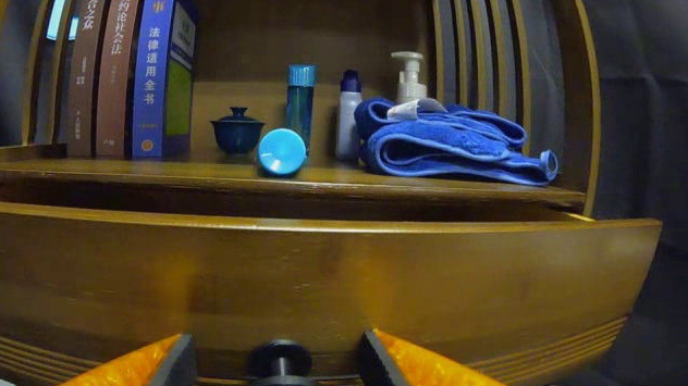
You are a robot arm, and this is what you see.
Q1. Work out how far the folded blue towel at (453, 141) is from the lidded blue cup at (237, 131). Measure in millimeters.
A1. 267 mm

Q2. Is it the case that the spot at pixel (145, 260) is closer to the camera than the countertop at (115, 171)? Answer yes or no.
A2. yes

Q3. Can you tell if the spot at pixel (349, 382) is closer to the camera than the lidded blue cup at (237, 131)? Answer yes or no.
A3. yes

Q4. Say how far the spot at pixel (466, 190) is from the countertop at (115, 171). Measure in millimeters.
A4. 240 mm

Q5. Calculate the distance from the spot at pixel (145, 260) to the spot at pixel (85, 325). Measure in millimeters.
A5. 52 mm

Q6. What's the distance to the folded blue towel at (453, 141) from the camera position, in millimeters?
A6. 286 mm

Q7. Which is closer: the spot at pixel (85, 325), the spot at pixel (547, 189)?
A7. the spot at pixel (85, 325)

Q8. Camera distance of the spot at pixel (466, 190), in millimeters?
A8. 240 mm

